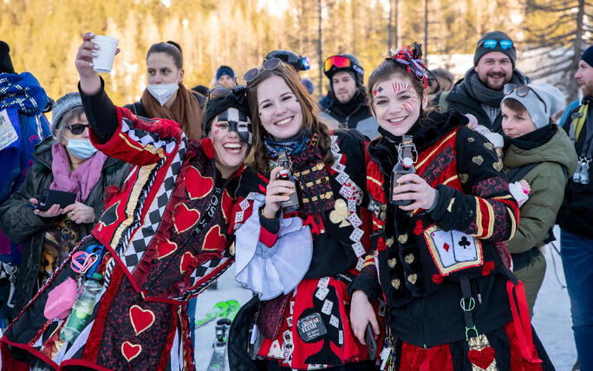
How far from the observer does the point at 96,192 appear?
2805mm

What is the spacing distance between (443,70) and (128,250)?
217 inches

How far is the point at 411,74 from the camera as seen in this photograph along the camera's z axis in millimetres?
1981

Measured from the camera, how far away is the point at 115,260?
6.93ft

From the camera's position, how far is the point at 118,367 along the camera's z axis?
2.02 meters

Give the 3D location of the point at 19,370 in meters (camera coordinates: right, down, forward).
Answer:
(-1.33, 0.89, 2.27)

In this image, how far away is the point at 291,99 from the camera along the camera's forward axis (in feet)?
7.26

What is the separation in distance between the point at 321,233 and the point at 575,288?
2.15m

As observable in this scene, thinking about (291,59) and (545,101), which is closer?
(545,101)

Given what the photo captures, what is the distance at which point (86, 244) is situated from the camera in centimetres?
221

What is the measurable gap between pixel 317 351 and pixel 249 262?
1.55 feet

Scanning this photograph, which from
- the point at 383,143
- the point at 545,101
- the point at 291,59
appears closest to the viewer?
the point at 383,143

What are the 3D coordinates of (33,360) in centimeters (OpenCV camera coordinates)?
(-120, 79, 215)

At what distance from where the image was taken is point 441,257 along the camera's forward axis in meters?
1.77

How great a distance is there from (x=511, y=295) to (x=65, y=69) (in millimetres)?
38146

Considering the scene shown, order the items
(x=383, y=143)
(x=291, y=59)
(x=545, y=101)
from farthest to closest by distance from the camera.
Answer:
(x=291, y=59) > (x=545, y=101) > (x=383, y=143)

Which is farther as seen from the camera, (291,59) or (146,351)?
(291,59)

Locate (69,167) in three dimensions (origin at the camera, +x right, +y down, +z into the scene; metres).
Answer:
(-1.40, -0.11, 2.92)

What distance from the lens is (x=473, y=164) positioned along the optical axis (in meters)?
1.78

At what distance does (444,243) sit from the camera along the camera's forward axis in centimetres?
178

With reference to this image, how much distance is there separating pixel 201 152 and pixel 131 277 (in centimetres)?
68

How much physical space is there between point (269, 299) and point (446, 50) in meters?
33.8

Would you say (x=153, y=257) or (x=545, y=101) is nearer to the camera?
(x=153, y=257)
